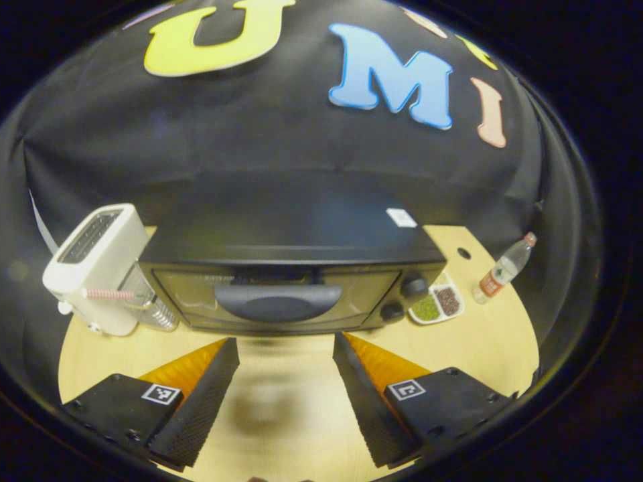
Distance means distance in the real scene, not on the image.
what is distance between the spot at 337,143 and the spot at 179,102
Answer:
0.381 metres
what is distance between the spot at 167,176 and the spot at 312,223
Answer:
0.435 metres
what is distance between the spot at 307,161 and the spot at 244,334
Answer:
0.431 metres
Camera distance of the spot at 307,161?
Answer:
0.476 metres
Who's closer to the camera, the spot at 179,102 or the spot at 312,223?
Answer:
The spot at 312,223
